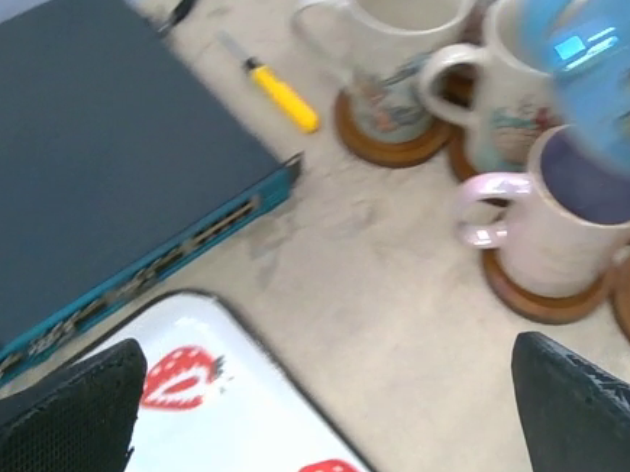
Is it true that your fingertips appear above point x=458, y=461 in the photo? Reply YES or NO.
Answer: YES
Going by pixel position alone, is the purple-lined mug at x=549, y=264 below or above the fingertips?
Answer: above
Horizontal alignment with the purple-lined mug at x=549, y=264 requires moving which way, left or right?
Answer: right
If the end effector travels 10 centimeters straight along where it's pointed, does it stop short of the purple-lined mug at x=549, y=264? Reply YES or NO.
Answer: YES
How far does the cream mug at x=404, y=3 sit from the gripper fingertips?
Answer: 41.9 centimeters
